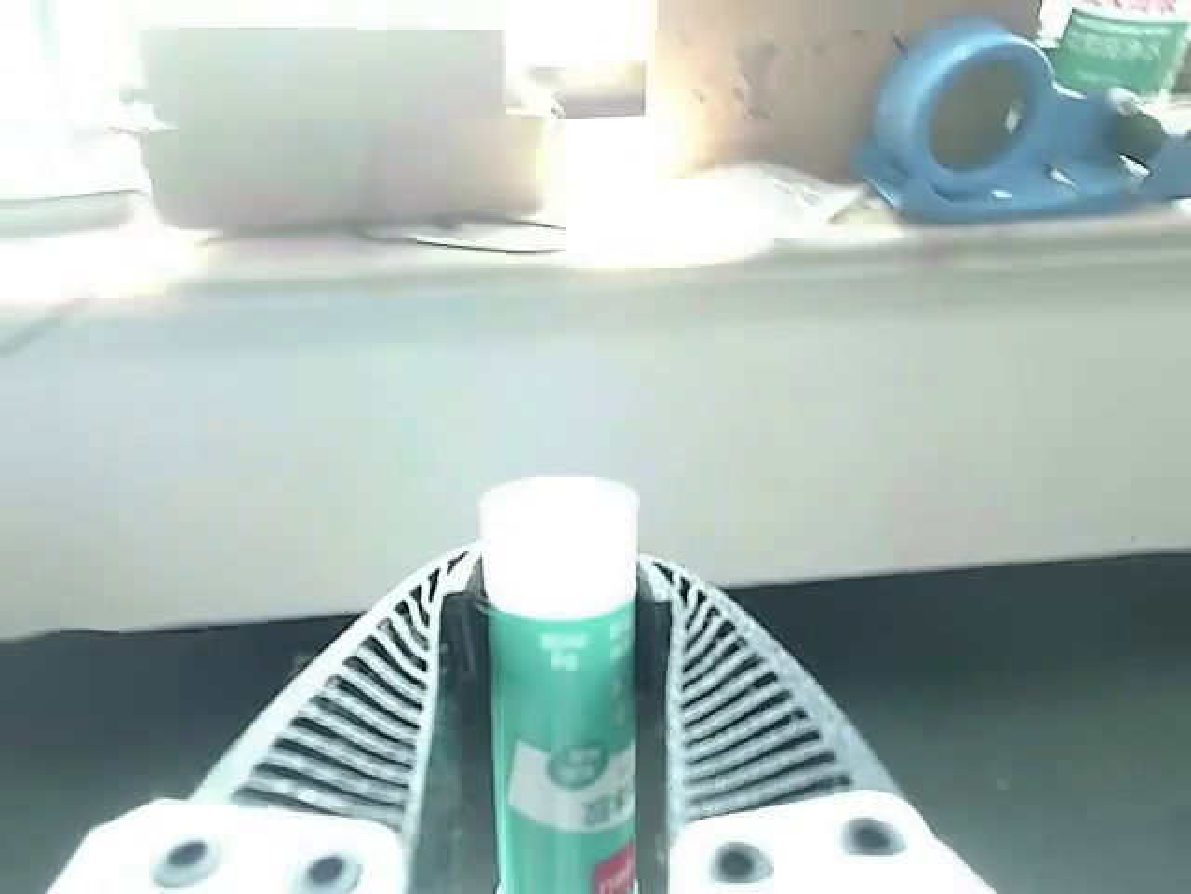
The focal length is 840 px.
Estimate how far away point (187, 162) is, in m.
0.377
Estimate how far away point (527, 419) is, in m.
0.458
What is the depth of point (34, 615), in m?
0.515
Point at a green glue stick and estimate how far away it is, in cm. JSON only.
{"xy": [561, 729], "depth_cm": 12.1}
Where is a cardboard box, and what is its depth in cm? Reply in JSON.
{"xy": [782, 77], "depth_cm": 45.1}
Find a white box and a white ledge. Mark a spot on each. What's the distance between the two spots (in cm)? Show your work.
White box: pixel (337, 121), depth ≈ 37.6 cm
White ledge: pixel (596, 412), depth ≈ 45.9 cm
Offset in the image plane ≈ 17.1 cm
Depth offset = 45.9 - 37.6 = 8.3 cm
Total distance = √(offset in the image plane² + depth offset²) = √(17.1² + 8.3²) = 19.0 cm
